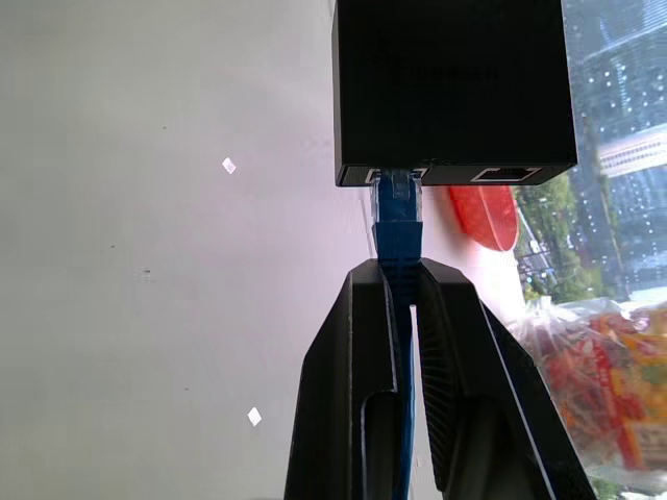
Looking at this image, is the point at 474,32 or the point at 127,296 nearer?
the point at 474,32

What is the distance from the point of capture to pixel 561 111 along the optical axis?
92mm

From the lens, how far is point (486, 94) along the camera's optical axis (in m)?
0.090

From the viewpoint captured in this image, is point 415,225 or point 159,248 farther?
point 159,248

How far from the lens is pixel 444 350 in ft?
0.220

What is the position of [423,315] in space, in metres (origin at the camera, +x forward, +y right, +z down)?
(0.086, 0.020, 0.014)

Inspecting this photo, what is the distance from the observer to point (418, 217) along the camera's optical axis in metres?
0.093

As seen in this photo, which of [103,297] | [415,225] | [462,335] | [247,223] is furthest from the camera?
[247,223]

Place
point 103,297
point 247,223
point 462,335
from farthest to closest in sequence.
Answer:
point 247,223 > point 103,297 > point 462,335

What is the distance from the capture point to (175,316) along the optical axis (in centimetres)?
15.3

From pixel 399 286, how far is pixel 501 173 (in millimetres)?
36

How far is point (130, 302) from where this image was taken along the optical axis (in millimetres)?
141

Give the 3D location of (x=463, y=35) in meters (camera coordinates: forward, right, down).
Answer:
(0.088, 0.029, -0.047)

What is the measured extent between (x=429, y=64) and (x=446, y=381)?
6.6 cm

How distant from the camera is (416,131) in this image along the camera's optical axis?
8.9 centimetres

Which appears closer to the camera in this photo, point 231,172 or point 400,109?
point 400,109

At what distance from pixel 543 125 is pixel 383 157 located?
0.037 m

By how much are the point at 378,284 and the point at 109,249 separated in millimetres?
104

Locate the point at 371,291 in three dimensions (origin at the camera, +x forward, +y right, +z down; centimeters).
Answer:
(7.9, 0.8, 0.8)

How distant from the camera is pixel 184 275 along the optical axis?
16.1 cm

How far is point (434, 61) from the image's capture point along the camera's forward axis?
3.52 inches

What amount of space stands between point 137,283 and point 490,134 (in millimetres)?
123
